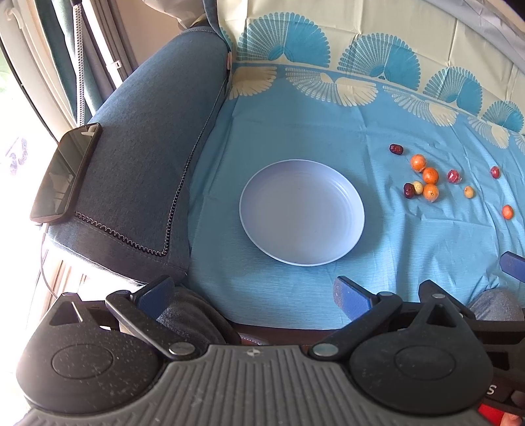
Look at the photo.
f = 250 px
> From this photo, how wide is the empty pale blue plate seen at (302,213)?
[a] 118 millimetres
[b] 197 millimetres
[b] 197 millimetres
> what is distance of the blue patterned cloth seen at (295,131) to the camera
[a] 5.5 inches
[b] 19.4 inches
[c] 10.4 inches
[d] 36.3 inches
[b] 19.4 inches
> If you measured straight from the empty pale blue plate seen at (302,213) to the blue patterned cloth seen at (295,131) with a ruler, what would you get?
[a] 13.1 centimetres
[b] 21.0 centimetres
[b] 21.0 centimetres
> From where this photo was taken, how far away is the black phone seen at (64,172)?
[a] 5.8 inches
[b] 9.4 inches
[b] 9.4 inches
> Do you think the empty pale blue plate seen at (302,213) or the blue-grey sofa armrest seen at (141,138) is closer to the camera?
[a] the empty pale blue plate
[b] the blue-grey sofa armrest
[b] the blue-grey sofa armrest
